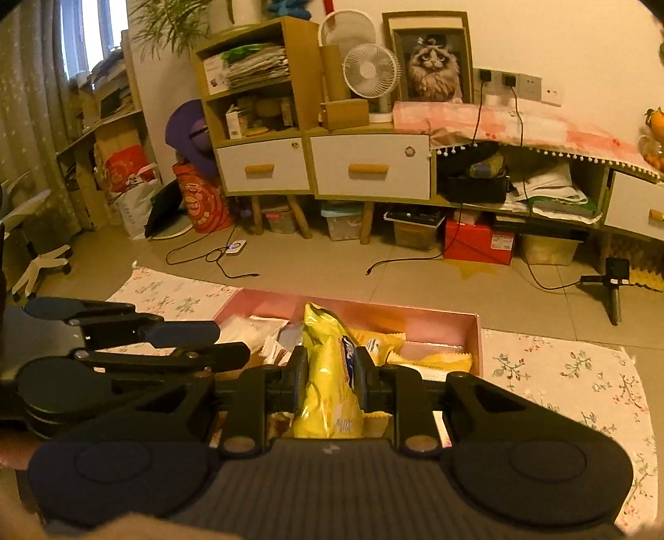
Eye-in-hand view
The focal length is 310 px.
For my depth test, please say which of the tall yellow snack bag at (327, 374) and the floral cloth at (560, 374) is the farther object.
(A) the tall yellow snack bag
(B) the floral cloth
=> B
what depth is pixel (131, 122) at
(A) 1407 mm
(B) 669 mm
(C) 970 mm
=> A
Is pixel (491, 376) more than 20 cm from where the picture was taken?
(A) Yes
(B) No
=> A
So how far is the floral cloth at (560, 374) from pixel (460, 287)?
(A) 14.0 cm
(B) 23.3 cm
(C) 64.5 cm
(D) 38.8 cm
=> C
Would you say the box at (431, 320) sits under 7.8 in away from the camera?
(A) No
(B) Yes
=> A
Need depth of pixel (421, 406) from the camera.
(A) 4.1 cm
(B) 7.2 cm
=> B
